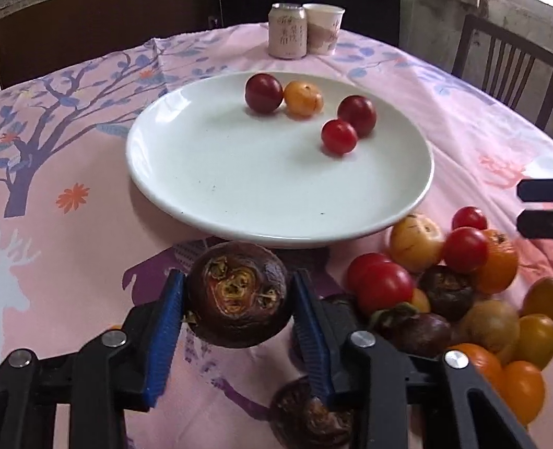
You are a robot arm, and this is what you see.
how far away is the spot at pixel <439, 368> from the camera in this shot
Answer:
around 7.1 cm
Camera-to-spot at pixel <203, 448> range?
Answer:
around 12.5 cm
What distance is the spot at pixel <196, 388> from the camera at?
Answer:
around 14.8 cm
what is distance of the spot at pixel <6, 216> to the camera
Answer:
around 21.0 cm
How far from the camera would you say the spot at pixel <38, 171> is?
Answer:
around 25.5 cm
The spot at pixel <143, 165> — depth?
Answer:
around 21.9 cm
